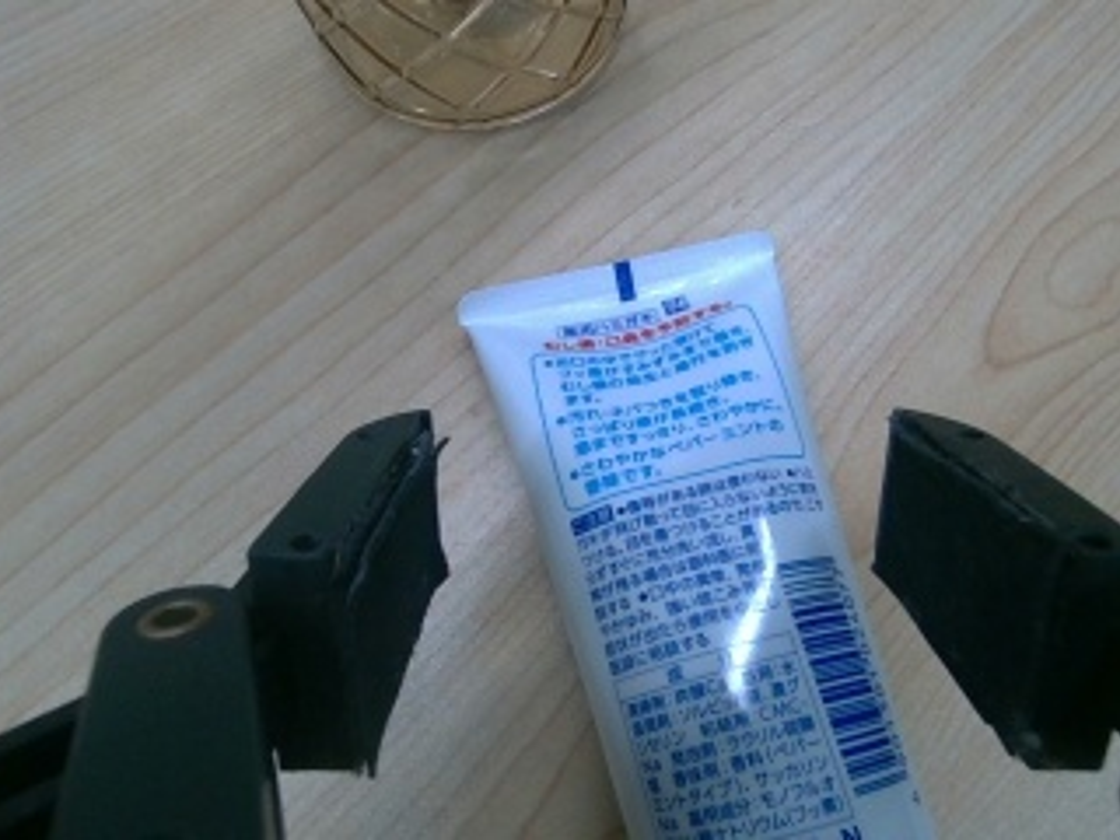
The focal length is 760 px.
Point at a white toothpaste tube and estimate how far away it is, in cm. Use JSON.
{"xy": [673, 526], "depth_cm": 11.5}
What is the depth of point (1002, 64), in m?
0.167
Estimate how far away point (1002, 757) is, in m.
0.128
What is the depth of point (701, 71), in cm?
16.9
